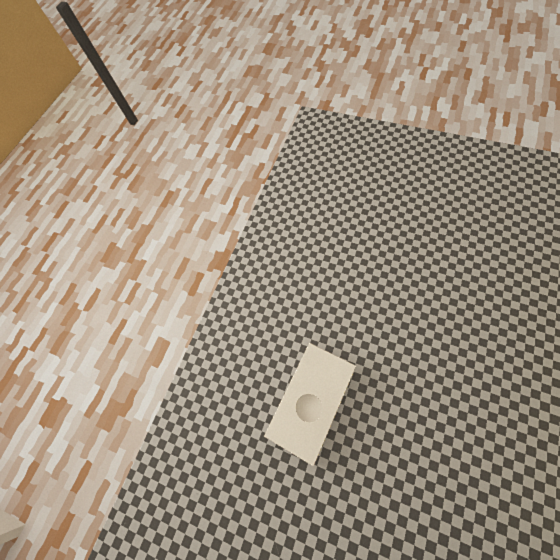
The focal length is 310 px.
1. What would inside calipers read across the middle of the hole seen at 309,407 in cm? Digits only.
3.0
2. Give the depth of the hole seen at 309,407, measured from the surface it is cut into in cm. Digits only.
0.6
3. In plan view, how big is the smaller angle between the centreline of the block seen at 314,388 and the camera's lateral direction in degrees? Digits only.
62
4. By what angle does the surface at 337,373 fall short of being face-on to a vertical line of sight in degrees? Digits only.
0
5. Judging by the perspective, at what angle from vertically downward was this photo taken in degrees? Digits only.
23
